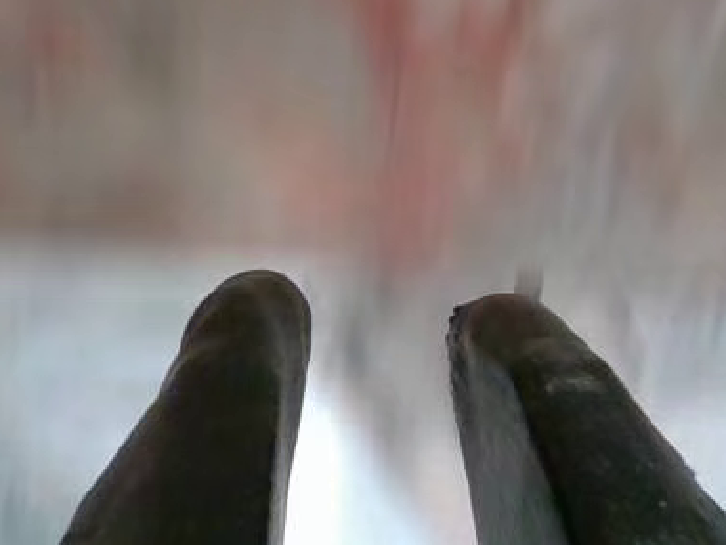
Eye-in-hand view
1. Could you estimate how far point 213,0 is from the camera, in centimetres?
It's about 26.3 cm away.
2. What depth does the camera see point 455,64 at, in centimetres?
Maybe 30.6 cm.
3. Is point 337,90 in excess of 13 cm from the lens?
yes
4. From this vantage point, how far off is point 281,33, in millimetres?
Somewhere near 282 mm.
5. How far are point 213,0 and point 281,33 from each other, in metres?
Around 0.029 m.
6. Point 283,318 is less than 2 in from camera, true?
no
